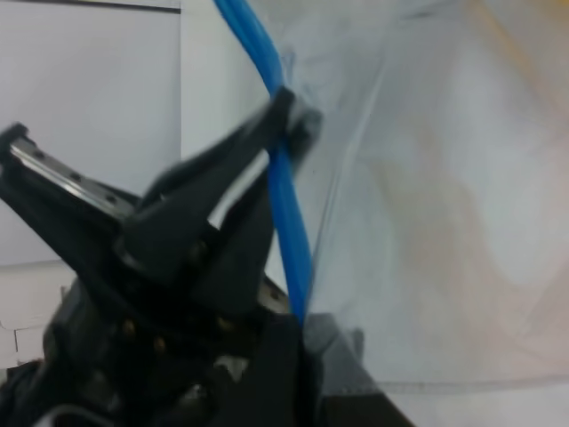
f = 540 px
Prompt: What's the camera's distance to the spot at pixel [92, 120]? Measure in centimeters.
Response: 84.3

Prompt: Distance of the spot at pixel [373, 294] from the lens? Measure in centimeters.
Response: 33.0

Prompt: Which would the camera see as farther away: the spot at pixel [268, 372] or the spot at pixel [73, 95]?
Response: spot at pixel [73, 95]

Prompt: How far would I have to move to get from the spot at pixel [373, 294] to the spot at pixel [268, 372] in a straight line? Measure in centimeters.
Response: 24.7

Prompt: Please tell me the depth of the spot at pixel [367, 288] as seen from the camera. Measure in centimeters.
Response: 33.2

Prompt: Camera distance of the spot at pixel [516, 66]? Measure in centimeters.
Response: 25.9

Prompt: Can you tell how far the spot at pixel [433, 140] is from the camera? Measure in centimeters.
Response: 30.0

